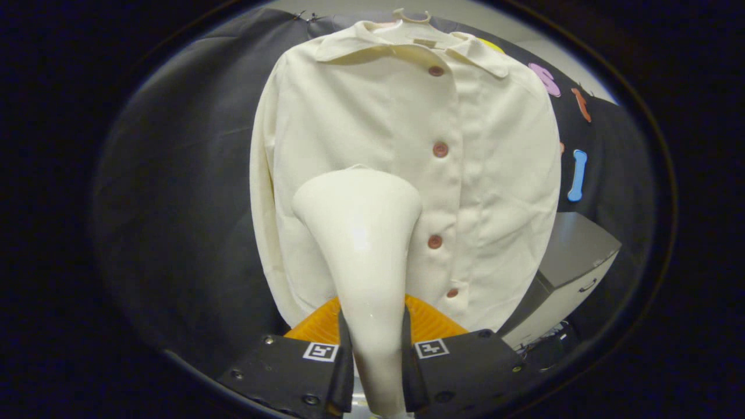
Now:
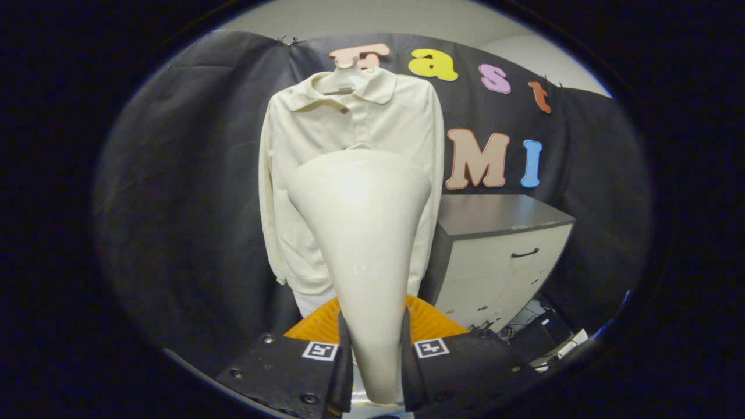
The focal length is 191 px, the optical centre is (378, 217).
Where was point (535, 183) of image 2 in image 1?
[579, 196]
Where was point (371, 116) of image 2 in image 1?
[484, 90]
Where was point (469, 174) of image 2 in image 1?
hidden
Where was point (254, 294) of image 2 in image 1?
[262, 332]
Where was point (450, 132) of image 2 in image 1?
hidden
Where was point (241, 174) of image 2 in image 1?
[232, 176]
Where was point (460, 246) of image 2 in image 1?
[553, 298]
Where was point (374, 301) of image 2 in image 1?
moved
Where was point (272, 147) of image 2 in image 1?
[274, 131]
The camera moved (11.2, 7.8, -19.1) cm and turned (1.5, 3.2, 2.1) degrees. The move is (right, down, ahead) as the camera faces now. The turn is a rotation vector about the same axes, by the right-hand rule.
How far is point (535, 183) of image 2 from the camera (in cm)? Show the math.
Same point in image 1: (579, 196)
Lens distortion: too large to triangulate
Depth ≈ 80.1 cm
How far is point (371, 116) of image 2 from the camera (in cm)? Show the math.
Same point in image 1: (484, 90)
Lens distortion: too large to triangulate
Depth ≈ 33.2 cm
